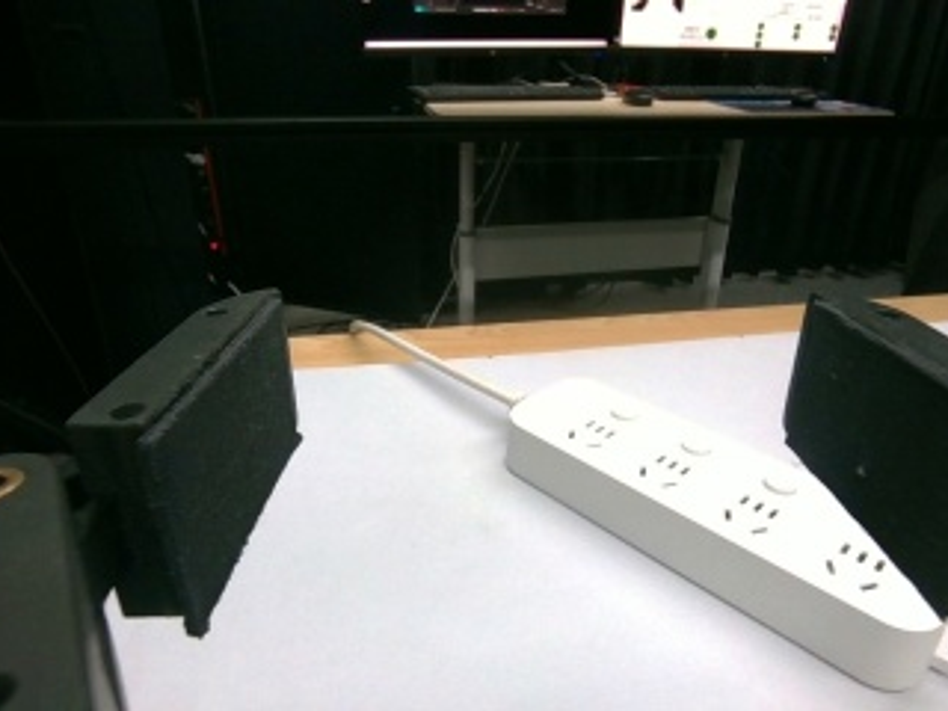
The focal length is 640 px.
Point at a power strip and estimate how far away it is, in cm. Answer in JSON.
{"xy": [733, 519], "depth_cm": 26.4}
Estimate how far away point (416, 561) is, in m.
0.281
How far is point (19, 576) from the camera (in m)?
0.054
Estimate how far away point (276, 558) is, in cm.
28.0
